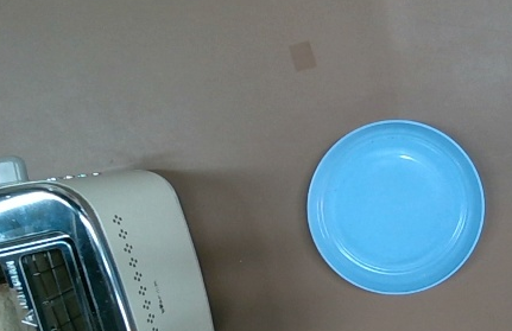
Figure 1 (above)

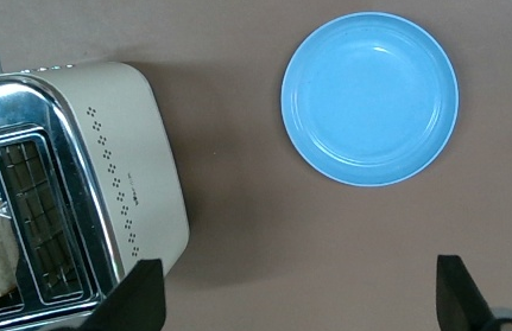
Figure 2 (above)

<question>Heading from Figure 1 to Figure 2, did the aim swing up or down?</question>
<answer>down</answer>
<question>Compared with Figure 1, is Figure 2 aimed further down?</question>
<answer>yes</answer>
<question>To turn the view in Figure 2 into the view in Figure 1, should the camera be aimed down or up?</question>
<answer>up</answer>
